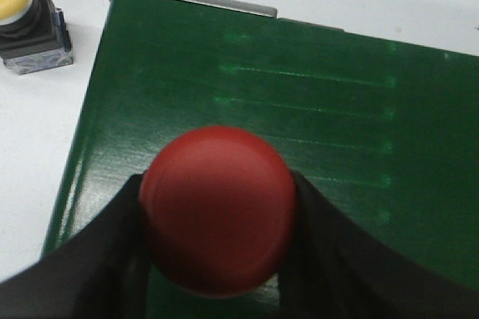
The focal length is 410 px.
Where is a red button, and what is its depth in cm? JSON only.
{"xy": [217, 194], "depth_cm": 10.3}
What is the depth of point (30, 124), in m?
0.243
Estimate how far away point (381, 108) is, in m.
0.183
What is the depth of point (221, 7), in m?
0.191
